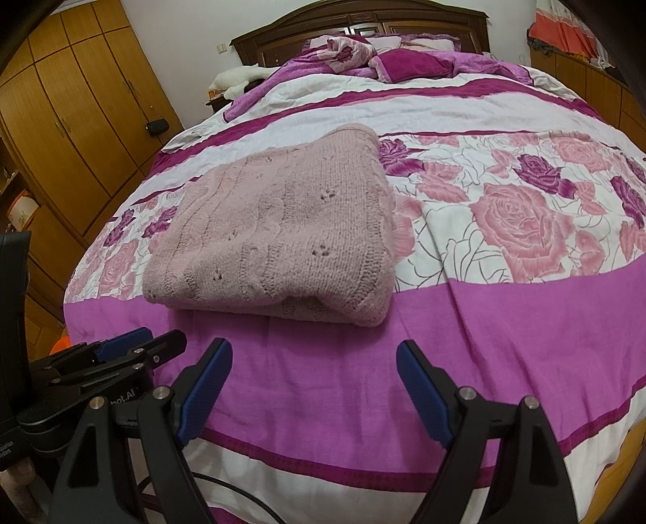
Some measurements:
Give a pixel on the sweater, and its distance along the optical axis in inches.
(279,233), 6.2 in

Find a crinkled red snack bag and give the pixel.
crinkled red snack bag not visible

